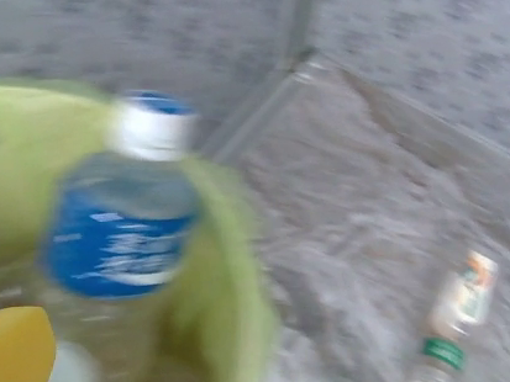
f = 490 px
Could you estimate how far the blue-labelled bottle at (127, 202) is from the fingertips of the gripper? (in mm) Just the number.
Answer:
135
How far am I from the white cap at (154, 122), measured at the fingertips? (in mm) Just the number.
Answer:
141
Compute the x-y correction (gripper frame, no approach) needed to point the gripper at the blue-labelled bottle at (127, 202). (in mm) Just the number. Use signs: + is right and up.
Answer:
(-71, -37)
